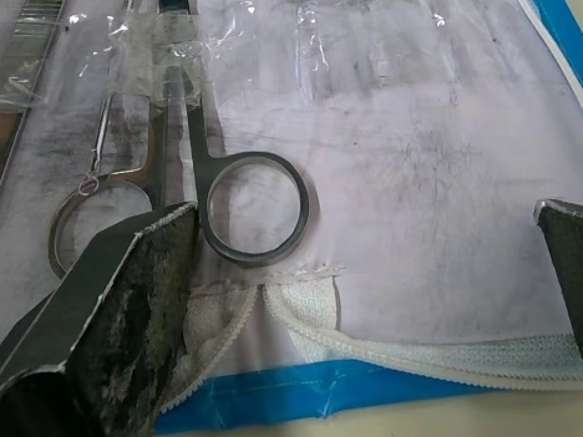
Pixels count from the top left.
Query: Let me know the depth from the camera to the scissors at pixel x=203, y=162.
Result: ~10.0 cm.
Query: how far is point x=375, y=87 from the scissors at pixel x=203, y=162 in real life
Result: ~4.1 cm.
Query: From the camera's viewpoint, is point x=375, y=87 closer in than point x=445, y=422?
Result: Nope.
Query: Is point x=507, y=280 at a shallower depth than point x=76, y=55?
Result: Yep.
